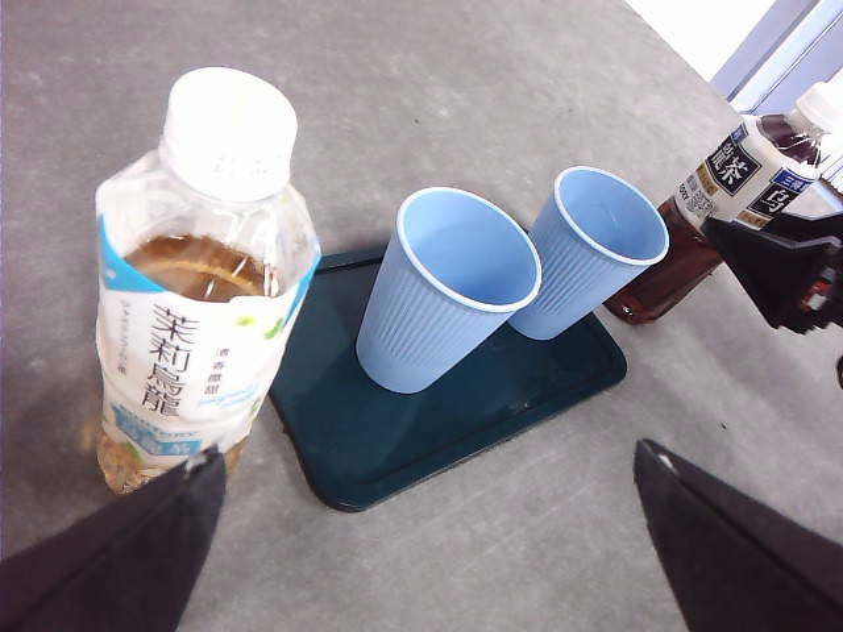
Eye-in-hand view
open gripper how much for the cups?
0.073m or so.

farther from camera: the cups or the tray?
The tray is further away.

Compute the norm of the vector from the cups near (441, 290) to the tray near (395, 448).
Somewhere around 0.112m.

